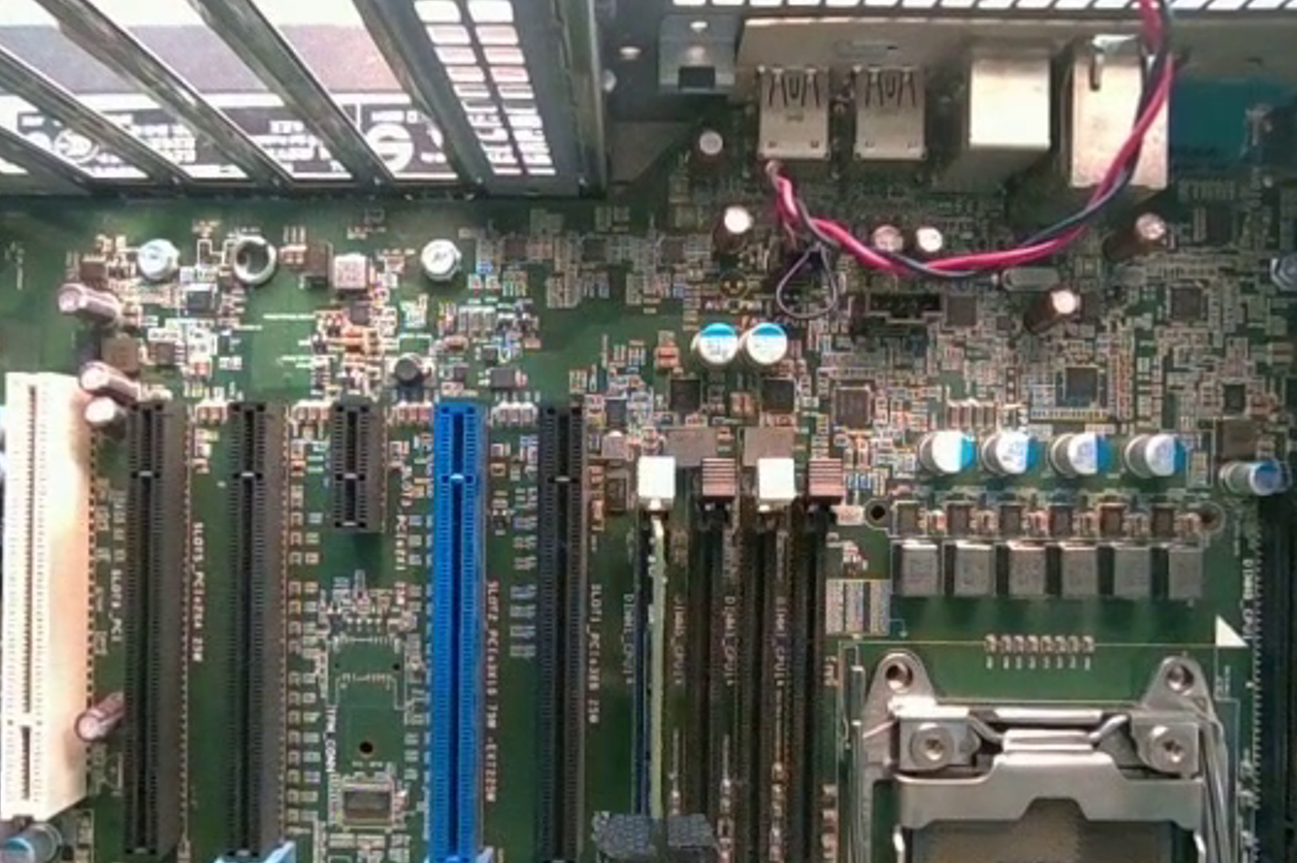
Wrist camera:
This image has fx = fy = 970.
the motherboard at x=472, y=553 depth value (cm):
18.8
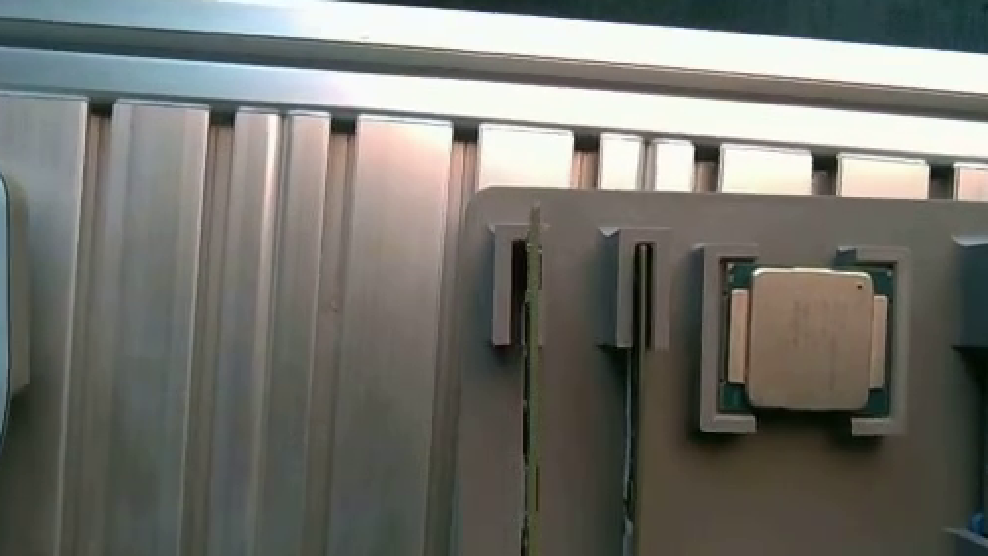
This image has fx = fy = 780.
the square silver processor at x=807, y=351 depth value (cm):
23.5
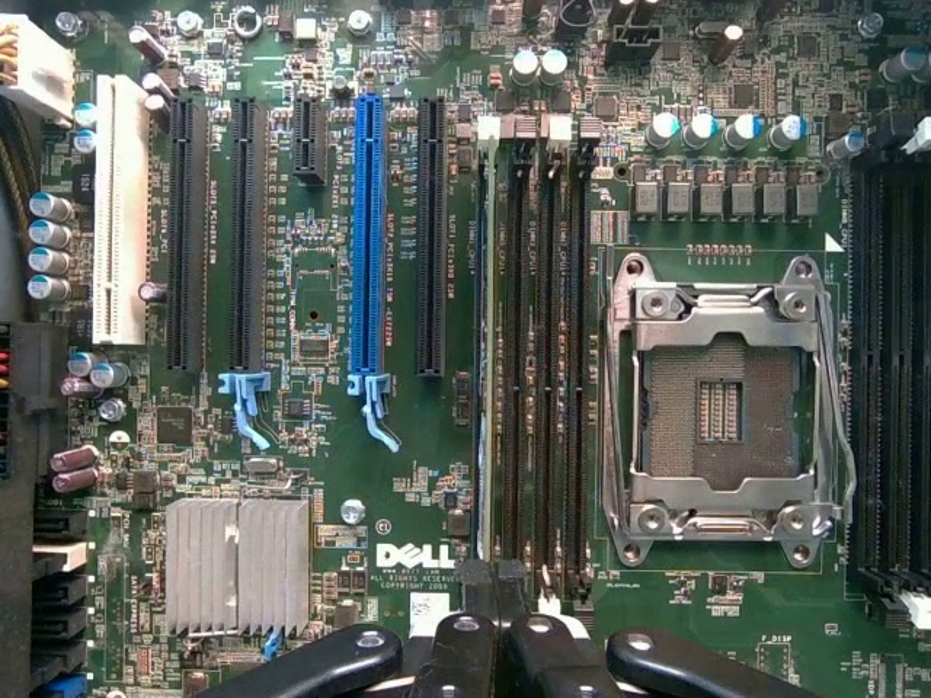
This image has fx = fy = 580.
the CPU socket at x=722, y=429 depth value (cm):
18.9
